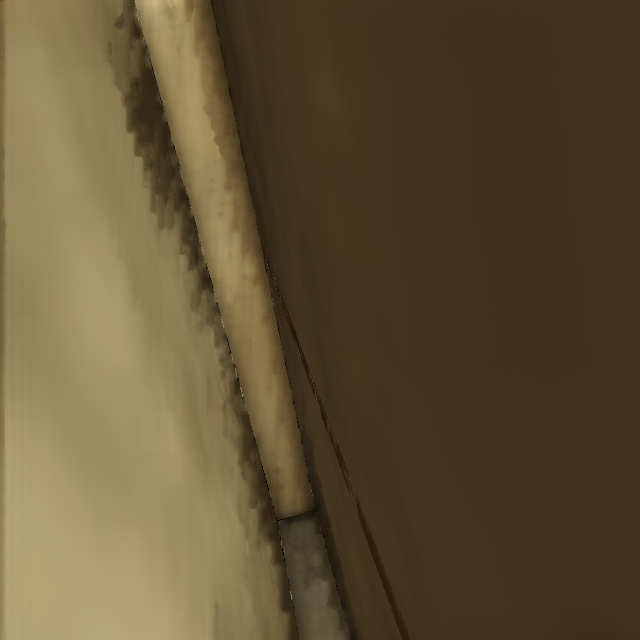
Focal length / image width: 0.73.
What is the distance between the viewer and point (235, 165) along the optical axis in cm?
89.7

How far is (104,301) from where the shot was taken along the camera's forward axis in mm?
229

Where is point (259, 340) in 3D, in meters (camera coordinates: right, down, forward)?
(-0.140, 0.047, 1.097)

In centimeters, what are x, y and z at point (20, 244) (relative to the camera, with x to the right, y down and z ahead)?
(-9.7, -2.5, 15.4)

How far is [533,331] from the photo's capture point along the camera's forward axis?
93 millimetres

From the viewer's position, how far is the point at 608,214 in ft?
0.223

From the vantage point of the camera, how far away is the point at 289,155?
34.4cm

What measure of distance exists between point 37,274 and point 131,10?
69.4 centimetres

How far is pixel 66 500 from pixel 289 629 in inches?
36.77

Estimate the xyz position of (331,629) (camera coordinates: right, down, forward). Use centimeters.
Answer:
(2.8, 74.6, 114.1)

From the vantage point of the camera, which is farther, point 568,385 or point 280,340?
point 280,340

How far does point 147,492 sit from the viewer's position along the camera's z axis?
0.226m

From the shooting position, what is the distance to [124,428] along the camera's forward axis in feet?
0.703

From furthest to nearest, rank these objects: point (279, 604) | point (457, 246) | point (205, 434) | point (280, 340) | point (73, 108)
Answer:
point (280, 340) > point (279, 604) > point (205, 434) > point (73, 108) > point (457, 246)

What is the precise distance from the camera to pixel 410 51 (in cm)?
11.7

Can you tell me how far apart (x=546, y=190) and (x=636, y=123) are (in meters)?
0.020

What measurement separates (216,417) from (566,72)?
0.532 meters

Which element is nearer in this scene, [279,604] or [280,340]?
[279,604]

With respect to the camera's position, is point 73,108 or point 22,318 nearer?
point 22,318

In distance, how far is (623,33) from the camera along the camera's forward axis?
5.9 centimetres

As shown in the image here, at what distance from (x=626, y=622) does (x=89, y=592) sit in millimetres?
142

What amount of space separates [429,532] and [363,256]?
0.404 feet

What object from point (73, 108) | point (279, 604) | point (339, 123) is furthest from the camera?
point (279, 604)
